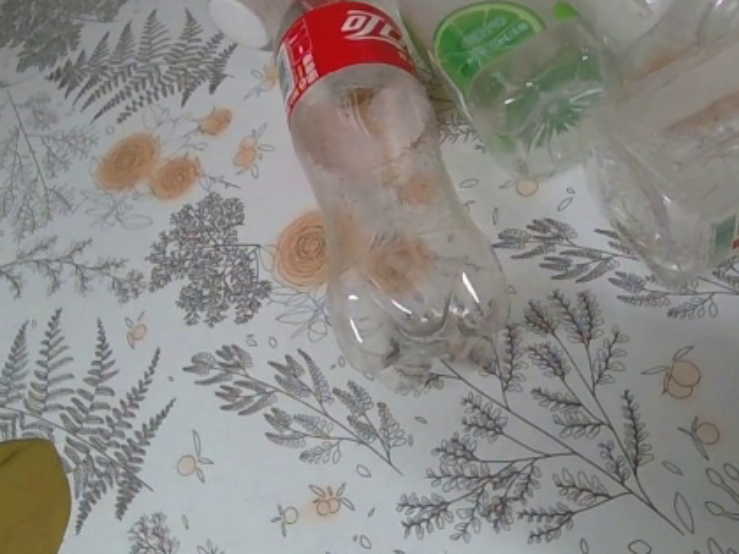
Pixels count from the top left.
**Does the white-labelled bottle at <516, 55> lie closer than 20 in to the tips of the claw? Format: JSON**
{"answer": true}

